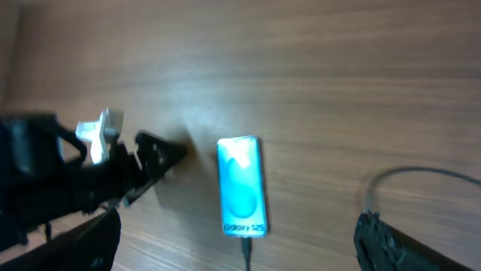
Q1. Say how far the tool tip is from the phone.
(a) 54.2 cm (b) 13.9 cm (c) 7.0 cm (d) 27.4 cm
A1. (d) 27.4 cm

